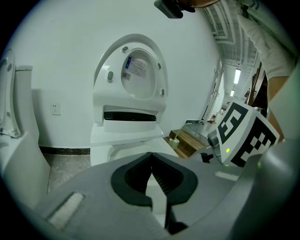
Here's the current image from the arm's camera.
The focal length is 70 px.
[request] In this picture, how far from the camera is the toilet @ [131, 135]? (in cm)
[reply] 34.1 cm
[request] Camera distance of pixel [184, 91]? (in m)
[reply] 0.861 m
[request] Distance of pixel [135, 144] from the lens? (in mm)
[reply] 427 mm
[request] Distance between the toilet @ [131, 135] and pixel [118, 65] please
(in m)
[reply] 0.334 m
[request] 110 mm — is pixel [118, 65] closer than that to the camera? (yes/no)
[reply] no
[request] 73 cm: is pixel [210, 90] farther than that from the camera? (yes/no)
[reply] yes
